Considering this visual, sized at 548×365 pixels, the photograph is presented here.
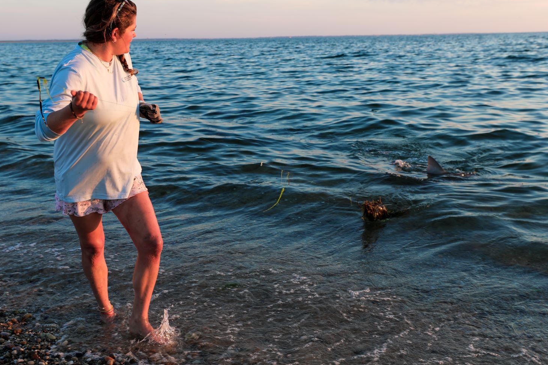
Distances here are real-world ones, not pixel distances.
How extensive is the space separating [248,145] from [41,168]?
3.97 metres

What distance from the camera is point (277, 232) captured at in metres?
5.88

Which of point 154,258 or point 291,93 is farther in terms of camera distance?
point 291,93

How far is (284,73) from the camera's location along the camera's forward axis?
85.0 feet

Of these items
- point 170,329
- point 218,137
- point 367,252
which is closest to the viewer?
point 170,329

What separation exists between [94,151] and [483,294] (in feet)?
11.0

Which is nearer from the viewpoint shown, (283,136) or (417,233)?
(417,233)

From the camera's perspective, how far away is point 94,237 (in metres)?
3.51

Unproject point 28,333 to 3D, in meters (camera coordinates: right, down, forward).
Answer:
(-1.79, 1.10, 3.69)

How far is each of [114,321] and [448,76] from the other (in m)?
21.3

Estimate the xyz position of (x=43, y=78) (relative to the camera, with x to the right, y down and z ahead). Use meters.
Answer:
(-1.40, -0.63, 3.05)

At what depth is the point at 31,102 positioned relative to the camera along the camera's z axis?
17229 mm

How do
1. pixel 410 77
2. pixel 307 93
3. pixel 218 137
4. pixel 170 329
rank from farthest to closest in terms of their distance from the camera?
pixel 410 77
pixel 307 93
pixel 218 137
pixel 170 329

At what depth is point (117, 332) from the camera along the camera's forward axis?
3764 mm

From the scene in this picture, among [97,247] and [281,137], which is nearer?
[97,247]

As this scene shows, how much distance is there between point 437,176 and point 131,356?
587cm

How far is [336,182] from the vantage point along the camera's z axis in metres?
7.79

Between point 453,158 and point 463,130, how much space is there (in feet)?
7.77

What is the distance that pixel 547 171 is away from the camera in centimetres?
843

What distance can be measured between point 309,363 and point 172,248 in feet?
7.88

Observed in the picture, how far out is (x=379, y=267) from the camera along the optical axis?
16.2 feet

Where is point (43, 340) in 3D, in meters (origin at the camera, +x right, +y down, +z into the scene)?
(-1.64, 1.13, 3.62)

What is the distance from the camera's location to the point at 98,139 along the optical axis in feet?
10.3
